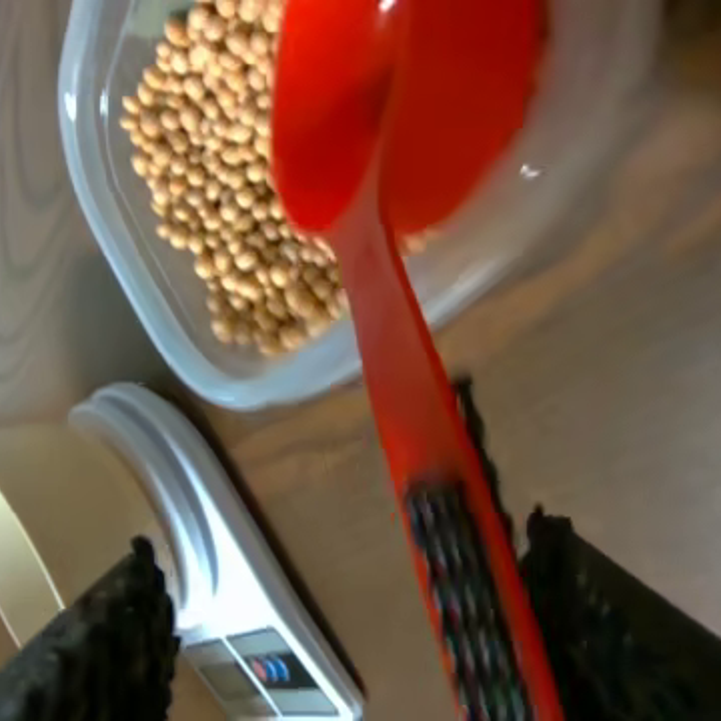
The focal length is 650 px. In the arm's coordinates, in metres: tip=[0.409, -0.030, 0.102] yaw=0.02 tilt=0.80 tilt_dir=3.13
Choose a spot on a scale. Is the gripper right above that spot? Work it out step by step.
Scale: at (257, 649)
Going straight down, the gripper lands at: (644, 368)
Error right in the picture: about -0.158 m
Error up in the picture: about -0.214 m
Picture right, in the arm's axes = (cos(yaw), sin(yaw)) = (cos(0.02), sin(0.02)) = (1.000, 0.020)
Picture up, in the arm's axes = (-sin(yaw), cos(yaw)) = (-0.020, 1.000)
Move = error right * picture right + error up * picture up = -0.158 * (1.000, 0.020) + (-0.214) * (-0.020, 1.000) = (-0.154, -0.217) m
New position = tip + move = (0.409, -0.030) + (-0.154, -0.217) = (0.255, -0.247) m
Distance to move = sqrt((-0.154)^2 + (-0.217)^2) = 0.266 m
Lined up (within 0.02 m)? 0.266 >= 0.02, so no
